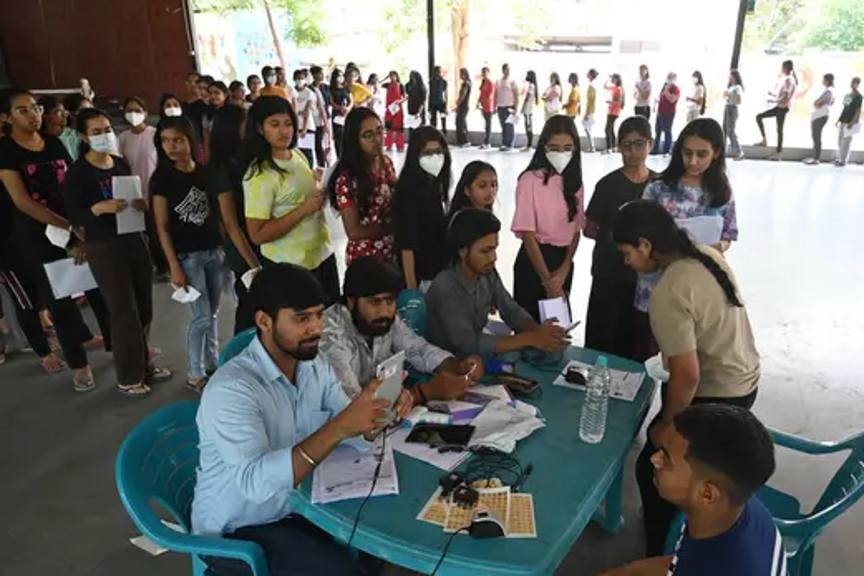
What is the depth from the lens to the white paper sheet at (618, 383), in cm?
245.7
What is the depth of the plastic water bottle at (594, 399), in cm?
218.6
